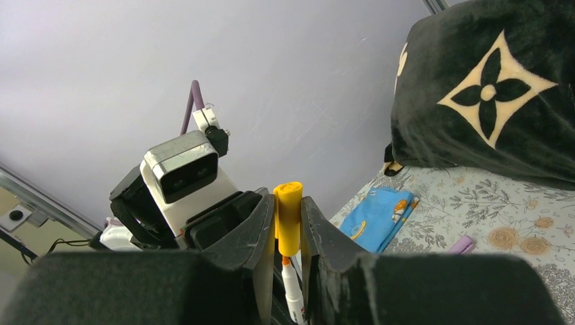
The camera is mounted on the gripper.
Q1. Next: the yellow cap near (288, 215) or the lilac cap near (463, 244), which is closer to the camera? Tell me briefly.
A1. Closer: the yellow cap

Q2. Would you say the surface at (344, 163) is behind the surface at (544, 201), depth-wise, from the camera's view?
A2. Yes

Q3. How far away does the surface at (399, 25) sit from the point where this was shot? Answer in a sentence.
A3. It's 75.2 cm away.

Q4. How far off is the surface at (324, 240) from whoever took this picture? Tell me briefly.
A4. Looks like 8.7 cm.

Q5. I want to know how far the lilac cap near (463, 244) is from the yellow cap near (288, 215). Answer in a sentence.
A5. It's about 42.6 cm.

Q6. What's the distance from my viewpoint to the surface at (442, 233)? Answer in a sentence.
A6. It's roughly 51.8 cm from the lens.

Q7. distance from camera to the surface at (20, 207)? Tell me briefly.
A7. Roughly 66.3 cm from the viewpoint.

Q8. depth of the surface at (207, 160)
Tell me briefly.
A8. Depth: 19.5 cm.

